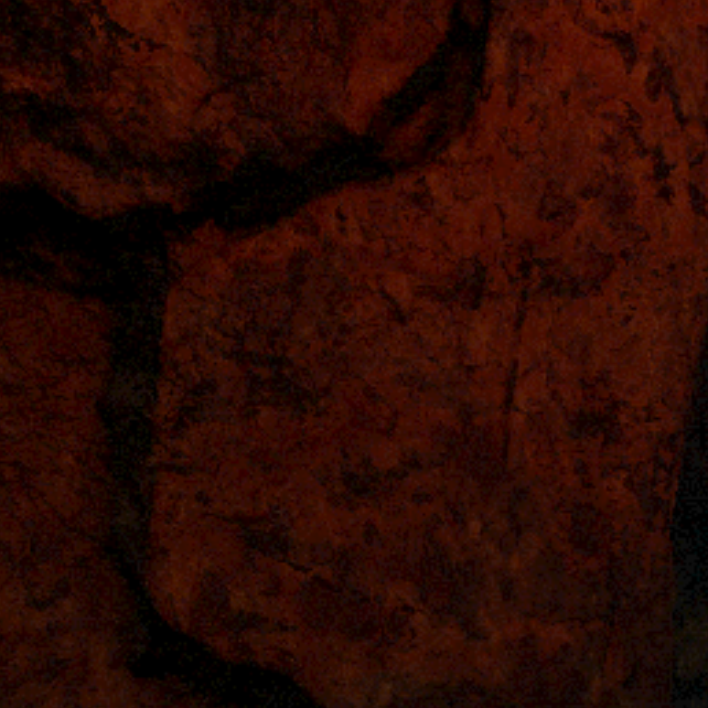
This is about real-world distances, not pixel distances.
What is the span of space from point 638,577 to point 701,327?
561mm

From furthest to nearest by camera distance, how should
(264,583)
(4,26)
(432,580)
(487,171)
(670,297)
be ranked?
(670,297)
(487,171)
(432,580)
(264,583)
(4,26)

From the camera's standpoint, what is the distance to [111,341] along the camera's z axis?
1.17m

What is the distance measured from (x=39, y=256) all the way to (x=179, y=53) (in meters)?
0.33

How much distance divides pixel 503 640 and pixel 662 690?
0.40m

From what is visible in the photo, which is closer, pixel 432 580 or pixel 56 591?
pixel 56 591

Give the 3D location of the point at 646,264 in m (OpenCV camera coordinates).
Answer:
(0.52, -0.15, 1.69)

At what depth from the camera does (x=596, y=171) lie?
161cm

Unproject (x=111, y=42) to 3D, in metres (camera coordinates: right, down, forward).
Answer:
(-0.32, -0.40, 1.17)

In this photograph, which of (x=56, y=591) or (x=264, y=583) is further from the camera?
(x=264, y=583)

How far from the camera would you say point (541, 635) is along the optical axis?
1455 millimetres

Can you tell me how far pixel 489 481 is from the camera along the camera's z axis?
1.48m

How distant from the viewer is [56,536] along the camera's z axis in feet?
3.70

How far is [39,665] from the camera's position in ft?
3.63

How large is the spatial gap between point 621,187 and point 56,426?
107 centimetres

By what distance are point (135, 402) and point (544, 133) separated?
2.68 ft

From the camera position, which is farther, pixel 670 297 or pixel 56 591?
pixel 670 297

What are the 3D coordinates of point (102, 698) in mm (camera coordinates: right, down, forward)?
(-346, 477, 1140)

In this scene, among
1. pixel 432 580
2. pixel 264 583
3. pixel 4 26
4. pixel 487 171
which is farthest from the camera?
pixel 487 171

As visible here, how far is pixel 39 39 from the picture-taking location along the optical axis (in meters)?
1.12

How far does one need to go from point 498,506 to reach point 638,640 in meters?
0.39

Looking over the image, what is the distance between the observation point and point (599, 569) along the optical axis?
1.58 metres

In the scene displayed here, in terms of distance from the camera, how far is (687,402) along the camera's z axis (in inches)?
73.1
